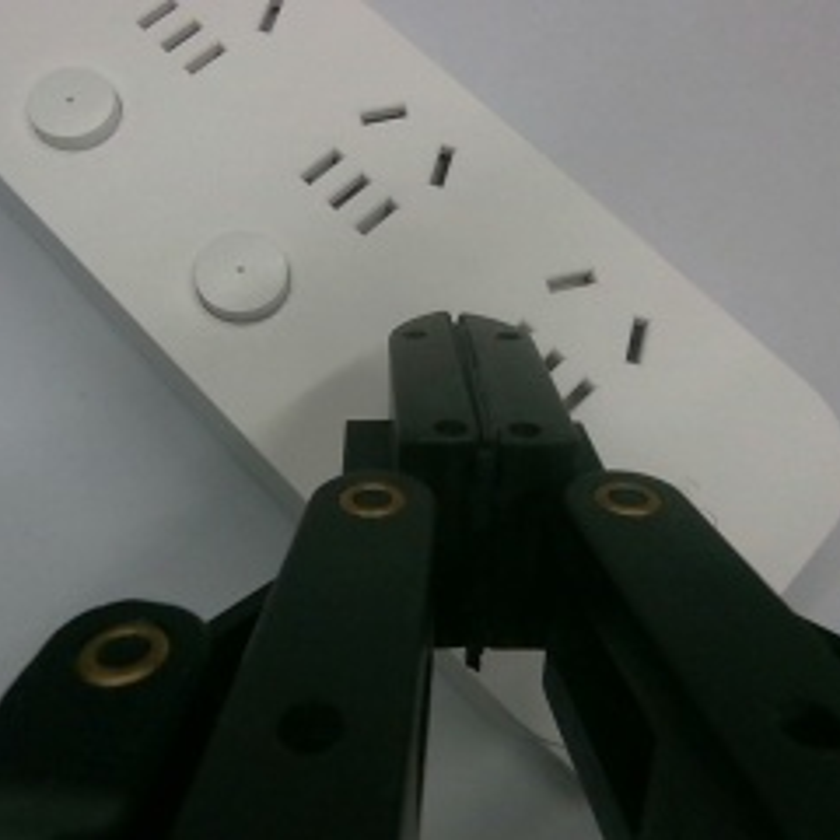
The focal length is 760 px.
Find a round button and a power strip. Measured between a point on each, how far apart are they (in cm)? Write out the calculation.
Round button: pixel (75, 110), depth ≈ 12.1 cm
Power strip: pixel (281, 190), depth ≈ 12.1 cm
Offset in the image plane ≈ 3.6 cm
Depth offset = 12.1 - 12.1 = 0.0 cm
Straight-line distance = √(offset in the image plane² + depth offset²) = √(3.6² + 0.0²) = 3.6 cm
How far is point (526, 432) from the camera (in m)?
0.082
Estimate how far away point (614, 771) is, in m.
0.069
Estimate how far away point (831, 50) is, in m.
0.175
